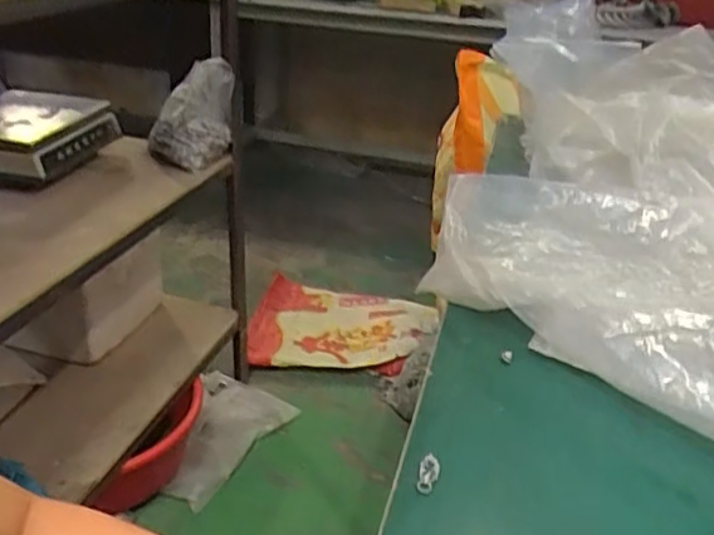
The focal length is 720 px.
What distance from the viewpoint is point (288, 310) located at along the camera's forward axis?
206.0 centimetres

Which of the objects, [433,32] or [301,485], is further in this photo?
[433,32]

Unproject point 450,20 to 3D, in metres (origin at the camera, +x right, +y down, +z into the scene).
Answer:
(0.308, -0.813, 2.378)

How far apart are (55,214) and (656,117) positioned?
37.55 inches

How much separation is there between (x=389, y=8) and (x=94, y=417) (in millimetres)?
1856

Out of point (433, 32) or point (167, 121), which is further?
point (433, 32)

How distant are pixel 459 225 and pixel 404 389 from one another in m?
0.914

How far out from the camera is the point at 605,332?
1.993 ft

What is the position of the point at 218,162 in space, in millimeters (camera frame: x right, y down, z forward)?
(-267, -201, 1378)

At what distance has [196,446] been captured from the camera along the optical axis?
157.3cm

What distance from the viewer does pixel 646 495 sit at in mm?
505

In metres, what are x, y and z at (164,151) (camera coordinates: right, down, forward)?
(-0.395, -0.238, 1.467)

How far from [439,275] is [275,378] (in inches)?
46.10

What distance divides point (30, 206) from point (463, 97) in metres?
0.858

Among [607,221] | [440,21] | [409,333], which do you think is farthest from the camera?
[440,21]

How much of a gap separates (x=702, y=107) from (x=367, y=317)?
1235 mm

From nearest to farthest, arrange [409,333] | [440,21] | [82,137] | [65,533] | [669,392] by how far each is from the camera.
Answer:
[65,533] → [669,392] → [82,137] → [409,333] → [440,21]

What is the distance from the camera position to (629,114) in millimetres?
860

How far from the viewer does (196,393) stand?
4.996 feet

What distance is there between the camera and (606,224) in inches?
30.54

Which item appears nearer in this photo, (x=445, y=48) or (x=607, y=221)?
(x=607, y=221)

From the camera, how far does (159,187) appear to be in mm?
1344

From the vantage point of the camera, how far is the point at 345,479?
1.495 meters
